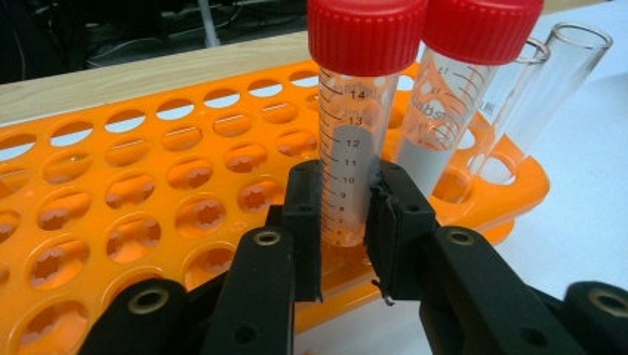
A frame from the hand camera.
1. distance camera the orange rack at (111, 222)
roughly 11.2 centimeters
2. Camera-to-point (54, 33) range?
roughly 123.1 centimeters
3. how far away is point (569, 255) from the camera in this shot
roughly 15.6 centimeters
